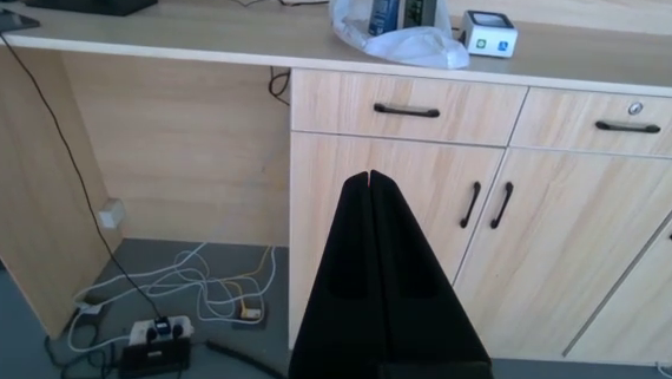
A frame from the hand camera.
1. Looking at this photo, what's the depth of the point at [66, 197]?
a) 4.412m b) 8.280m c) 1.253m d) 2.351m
c
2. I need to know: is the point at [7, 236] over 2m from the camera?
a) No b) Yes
a
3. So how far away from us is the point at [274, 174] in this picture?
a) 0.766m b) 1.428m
b
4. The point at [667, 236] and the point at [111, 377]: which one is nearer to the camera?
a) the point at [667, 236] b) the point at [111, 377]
a
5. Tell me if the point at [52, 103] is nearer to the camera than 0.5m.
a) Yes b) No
b
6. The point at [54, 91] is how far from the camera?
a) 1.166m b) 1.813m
a
